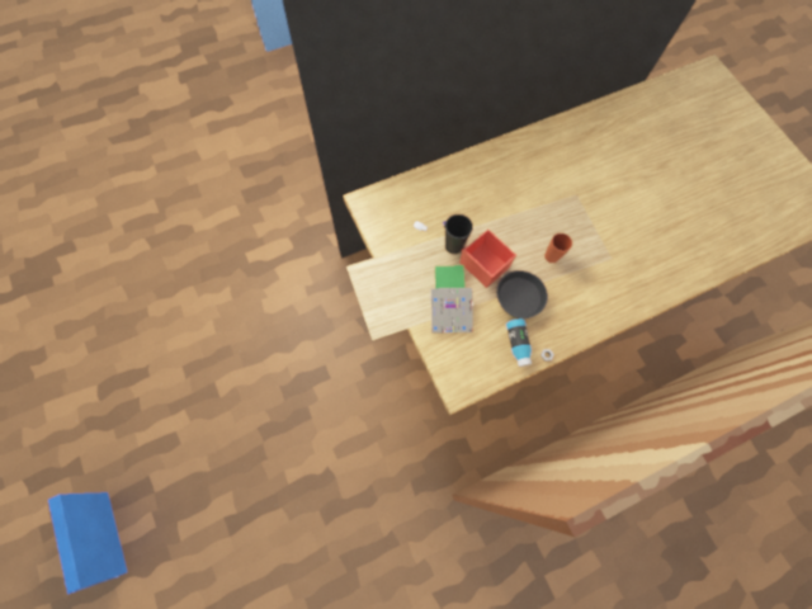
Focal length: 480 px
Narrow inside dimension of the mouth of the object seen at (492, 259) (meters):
0.082
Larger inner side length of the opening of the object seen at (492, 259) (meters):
0.092
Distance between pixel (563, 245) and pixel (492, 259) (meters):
0.181
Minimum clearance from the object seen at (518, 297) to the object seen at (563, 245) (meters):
0.063
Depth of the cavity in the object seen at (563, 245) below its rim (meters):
0.077
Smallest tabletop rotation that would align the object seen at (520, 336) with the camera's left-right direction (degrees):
82
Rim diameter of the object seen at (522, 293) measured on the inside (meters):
0.120
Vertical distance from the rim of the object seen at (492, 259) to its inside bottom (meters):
0.069
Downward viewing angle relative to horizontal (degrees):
70
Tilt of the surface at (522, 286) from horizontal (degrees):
1
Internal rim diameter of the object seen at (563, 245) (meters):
0.049
